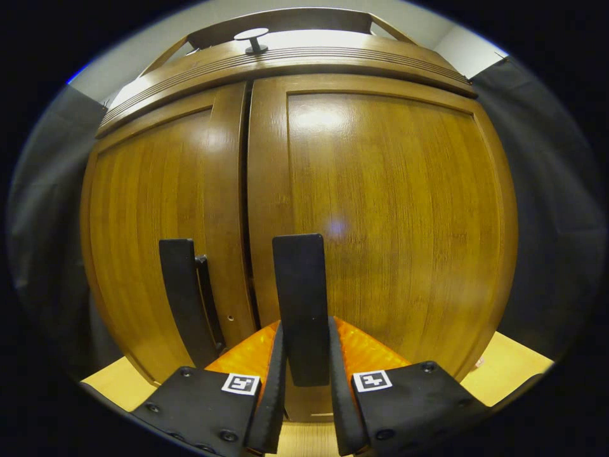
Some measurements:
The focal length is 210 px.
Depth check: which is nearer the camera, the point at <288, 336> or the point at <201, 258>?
The point at <288, 336>
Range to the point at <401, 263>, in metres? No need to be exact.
0.14m
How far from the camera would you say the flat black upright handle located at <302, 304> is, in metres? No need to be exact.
0.11m
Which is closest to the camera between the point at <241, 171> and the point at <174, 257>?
The point at <174, 257>
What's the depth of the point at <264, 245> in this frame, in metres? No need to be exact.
0.14m
